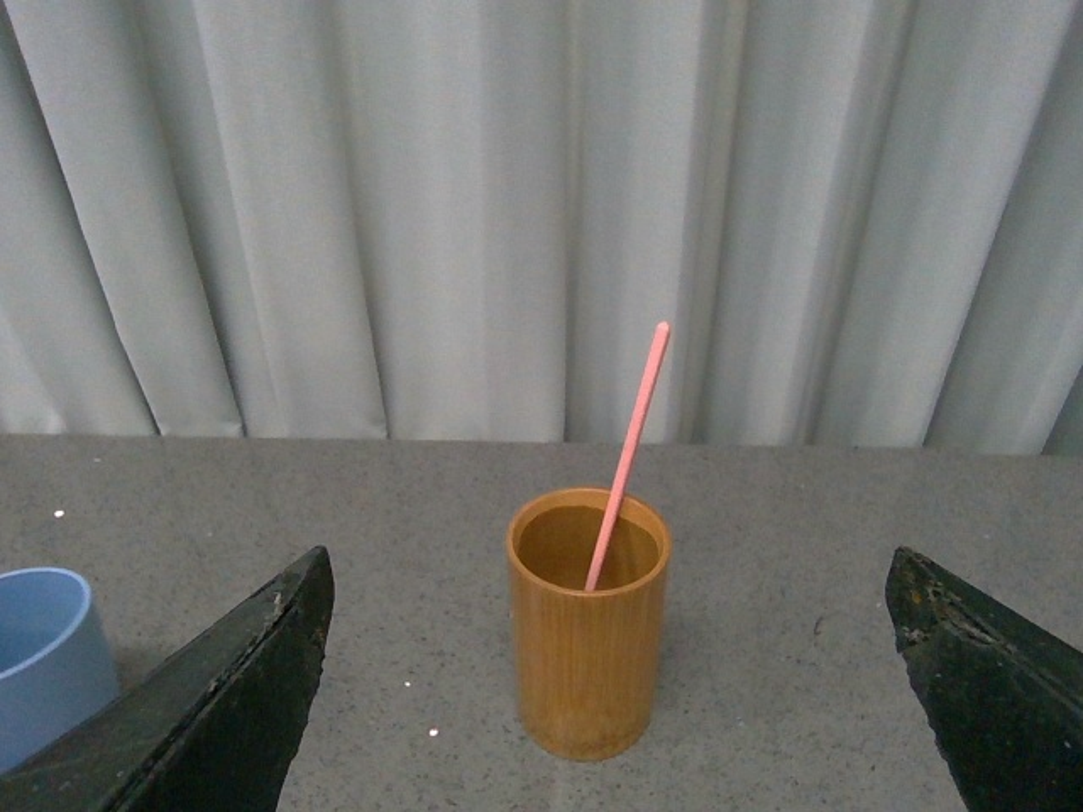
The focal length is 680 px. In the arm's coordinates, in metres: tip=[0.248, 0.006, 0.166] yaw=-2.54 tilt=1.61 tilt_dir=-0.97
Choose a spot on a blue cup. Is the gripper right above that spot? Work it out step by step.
Blue cup: pixel (58, 672)
Going straight down, the gripper lands: below the image
Gap right in the image: about -0.242 m
Gap up in the image: about 0.143 m
Image right, in the arm's axes = (cos(yaw), sin(yaw)) = (cos(-2.54), sin(-2.54)) = (-0.824, -0.566)
Image up, in the arm's axes = (-sin(yaw), cos(yaw)) = (0.566, -0.824)
Move = gap right * image right + gap up * image up = -0.242 * (-0.824, -0.566) + 0.143 * (0.566, -0.824) = (0.280, 0.019) m
New position = tip + move = (0.248, 0.006) + (0.280, 0.019) = (0.528, 0.025) m
Length of the move = sqrt(0.280^2 + 0.019^2) = 0.281 m
Lined up (within 0.02 m)? 0.281 >= 0.02, so no
